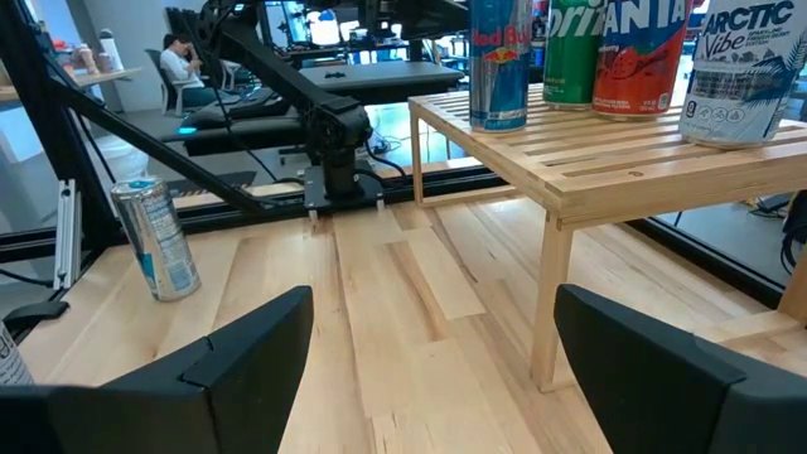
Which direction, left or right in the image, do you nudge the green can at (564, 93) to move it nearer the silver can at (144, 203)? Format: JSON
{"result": "left"}

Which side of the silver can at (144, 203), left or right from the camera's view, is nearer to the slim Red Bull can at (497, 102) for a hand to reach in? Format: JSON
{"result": "right"}

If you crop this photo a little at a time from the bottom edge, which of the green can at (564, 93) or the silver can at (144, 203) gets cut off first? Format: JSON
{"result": "the silver can"}

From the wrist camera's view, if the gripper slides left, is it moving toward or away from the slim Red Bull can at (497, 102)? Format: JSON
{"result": "away from"}

